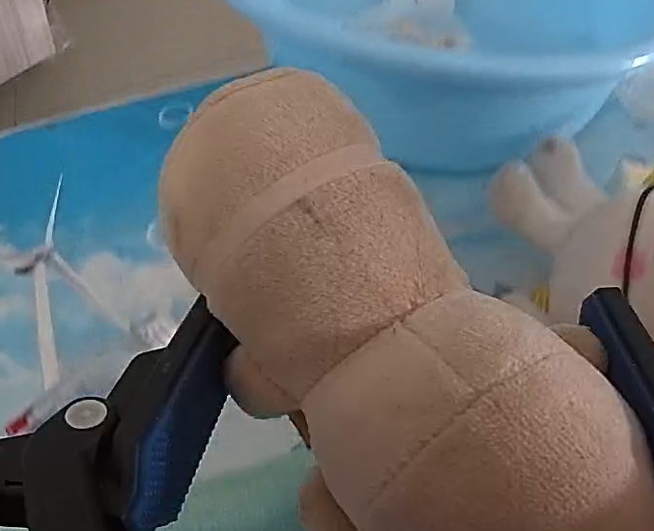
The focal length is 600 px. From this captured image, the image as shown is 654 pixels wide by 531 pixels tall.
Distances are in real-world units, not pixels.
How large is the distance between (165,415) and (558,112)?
20.4cm

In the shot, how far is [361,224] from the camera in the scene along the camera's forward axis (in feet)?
0.29

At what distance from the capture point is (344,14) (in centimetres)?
34.0

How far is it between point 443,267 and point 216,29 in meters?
1.29

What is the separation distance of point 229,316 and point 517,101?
161 millimetres

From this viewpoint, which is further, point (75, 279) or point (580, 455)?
point (75, 279)

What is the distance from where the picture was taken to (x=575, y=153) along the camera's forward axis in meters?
0.23

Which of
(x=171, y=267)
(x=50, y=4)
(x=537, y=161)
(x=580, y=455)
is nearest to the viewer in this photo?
(x=580, y=455)

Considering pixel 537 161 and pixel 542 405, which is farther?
pixel 537 161

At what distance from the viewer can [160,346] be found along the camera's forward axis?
0.745 feet

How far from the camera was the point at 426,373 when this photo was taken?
7.7 centimetres

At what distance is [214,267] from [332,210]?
0.069 ft

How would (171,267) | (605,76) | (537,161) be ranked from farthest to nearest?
1. (171,267)
2. (537,161)
3. (605,76)

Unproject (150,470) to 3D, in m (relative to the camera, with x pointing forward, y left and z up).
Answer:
(0.080, 0.026, -0.030)

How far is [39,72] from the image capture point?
1151 millimetres

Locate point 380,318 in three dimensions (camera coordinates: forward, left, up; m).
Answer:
(0.085, -0.007, -0.008)

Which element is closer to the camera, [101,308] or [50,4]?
[101,308]

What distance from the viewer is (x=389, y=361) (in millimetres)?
81

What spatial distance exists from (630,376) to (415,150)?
18.7 centimetres

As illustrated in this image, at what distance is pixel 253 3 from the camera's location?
202 mm

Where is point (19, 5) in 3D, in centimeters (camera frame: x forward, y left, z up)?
(87.8, 56.2, 42.2)

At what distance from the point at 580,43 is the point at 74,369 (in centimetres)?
32.0

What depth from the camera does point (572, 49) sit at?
1.045 ft
